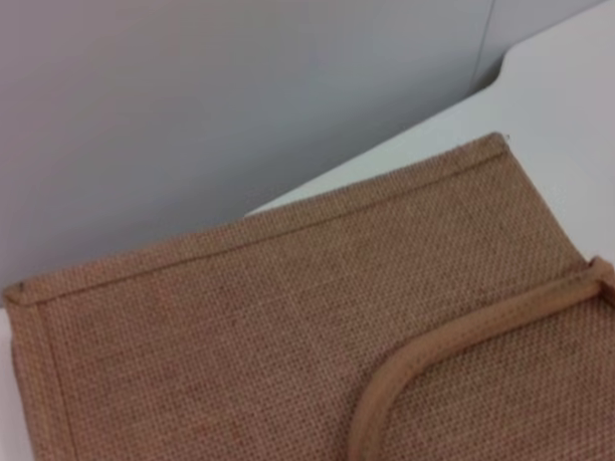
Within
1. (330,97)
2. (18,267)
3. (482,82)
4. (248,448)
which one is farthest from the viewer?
(482,82)

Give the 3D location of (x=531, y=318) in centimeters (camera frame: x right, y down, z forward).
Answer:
(9.7, 3.9, 26.9)

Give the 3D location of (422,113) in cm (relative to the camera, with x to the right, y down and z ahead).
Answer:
(8.3, -8.4, 44.4)

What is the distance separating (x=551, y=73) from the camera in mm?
436

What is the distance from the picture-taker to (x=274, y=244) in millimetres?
289

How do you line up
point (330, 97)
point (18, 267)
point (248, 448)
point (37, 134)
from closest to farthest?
point (248, 448) < point (37, 134) < point (18, 267) < point (330, 97)

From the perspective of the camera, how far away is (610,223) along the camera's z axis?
34.1 centimetres

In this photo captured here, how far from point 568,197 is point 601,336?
0.108 metres

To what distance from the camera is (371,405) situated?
239 mm

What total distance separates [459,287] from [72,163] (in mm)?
190

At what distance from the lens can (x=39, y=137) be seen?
27.2 cm

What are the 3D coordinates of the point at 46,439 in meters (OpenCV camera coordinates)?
(-0.100, 0.080, 0.235)

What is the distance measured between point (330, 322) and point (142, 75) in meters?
0.142

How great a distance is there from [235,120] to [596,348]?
0.685 feet

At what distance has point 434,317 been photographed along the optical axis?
0.895ft

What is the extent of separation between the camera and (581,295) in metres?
0.275

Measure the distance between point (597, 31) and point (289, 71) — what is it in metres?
0.277

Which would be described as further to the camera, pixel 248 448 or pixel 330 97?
pixel 330 97

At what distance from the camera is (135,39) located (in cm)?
26.9

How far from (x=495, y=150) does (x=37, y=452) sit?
251mm

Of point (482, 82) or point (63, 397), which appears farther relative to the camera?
point (482, 82)

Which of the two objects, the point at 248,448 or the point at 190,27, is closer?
the point at 248,448

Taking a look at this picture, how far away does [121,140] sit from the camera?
0.297 meters
